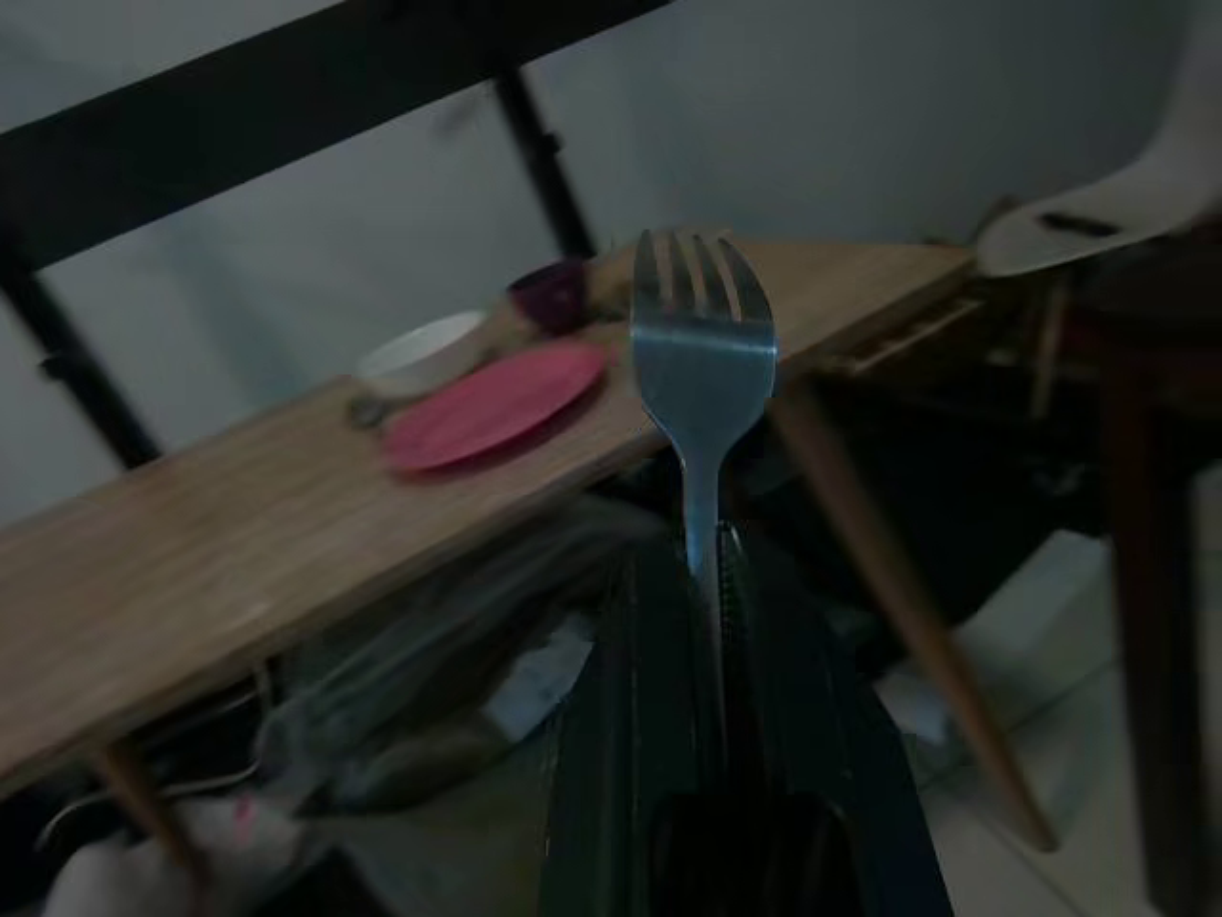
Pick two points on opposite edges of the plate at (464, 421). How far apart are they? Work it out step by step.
Actual span ≈ 20.6 cm
Edges: (390, 459), (602, 353)
Span in the image = √((602 − 390)² + (459 − 353)²) = 237 px
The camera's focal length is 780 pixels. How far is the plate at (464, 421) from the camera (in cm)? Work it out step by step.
Distance = focal length × actual span ÷ span in the image = 780 × 20.6 ÷ 237 = 67.8 cm
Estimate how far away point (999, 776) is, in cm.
79.1
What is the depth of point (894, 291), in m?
0.605
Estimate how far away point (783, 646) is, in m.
0.080
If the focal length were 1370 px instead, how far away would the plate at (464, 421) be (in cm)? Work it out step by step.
Distance = focal length × actual span ÷ span in the image = 1370 × 20.6 ÷ 237 = 119.1 cm
